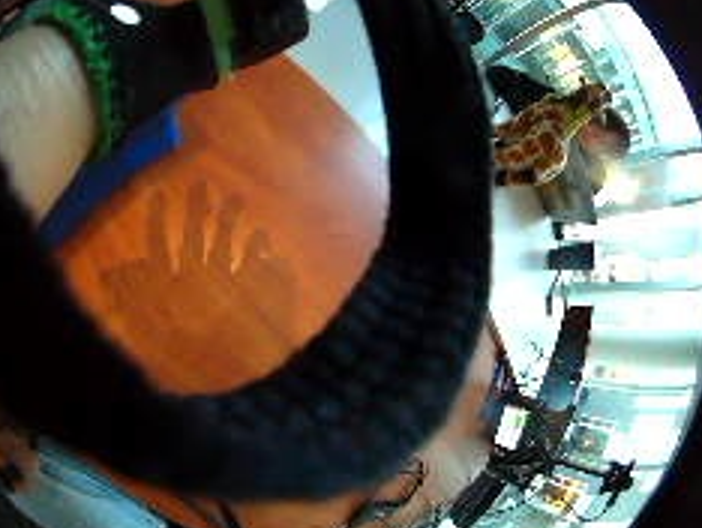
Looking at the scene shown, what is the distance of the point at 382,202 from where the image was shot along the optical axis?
31.9 centimetres

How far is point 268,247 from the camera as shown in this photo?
237 millimetres

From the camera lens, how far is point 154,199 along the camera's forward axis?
17.8cm

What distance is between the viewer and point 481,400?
43.0 cm

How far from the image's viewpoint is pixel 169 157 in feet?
0.611
